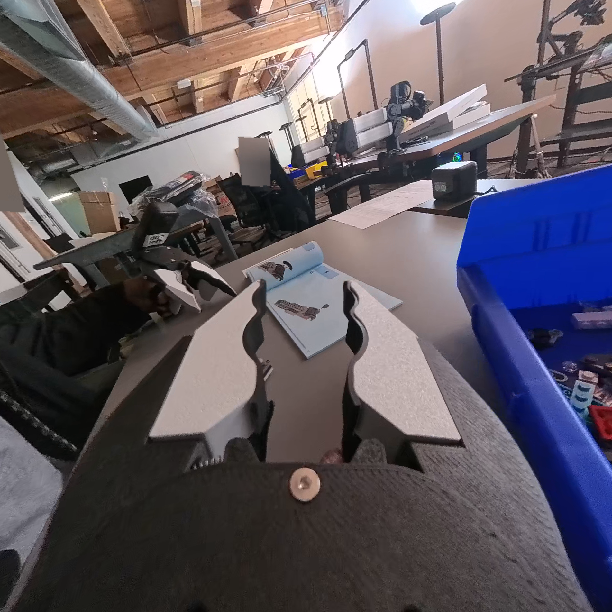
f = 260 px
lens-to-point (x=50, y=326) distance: 0.395 m
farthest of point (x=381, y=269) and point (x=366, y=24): point (x=366, y=24)
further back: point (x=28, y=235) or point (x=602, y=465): point (x=28, y=235)
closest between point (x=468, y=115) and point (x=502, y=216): point (x=502, y=216)
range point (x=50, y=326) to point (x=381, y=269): 0.506 m
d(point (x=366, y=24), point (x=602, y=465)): 6.414 m
